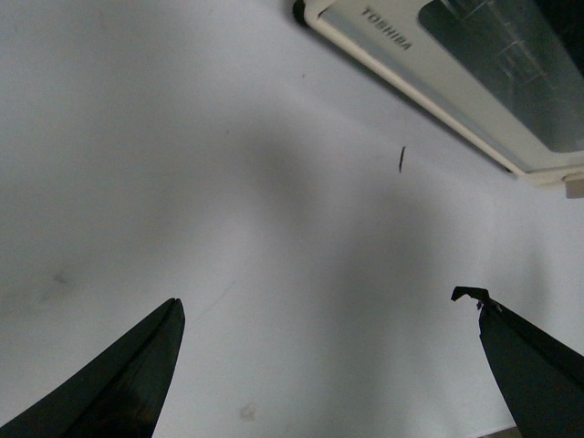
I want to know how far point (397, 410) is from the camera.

10.7 in.

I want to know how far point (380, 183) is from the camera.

10.6 in.

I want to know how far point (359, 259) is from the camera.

9.9 in.

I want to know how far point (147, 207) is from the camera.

6.7 in.

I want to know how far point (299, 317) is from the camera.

8.6 in.

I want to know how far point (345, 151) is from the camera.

9.7 in.

